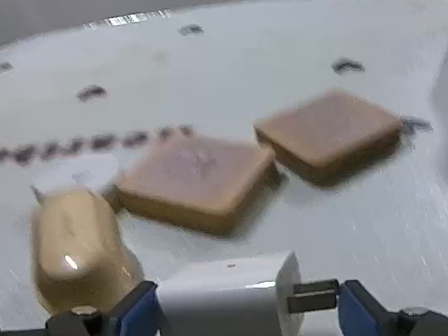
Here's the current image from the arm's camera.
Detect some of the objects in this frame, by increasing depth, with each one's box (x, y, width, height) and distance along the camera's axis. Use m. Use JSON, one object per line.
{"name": "beige computer mouse", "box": [32, 189, 110, 125], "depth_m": 0.181}
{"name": "square brown coaster", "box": [119, 136, 155, 98], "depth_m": 0.257}
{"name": "square brown coaster", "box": [254, 91, 148, 93], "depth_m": 0.281}

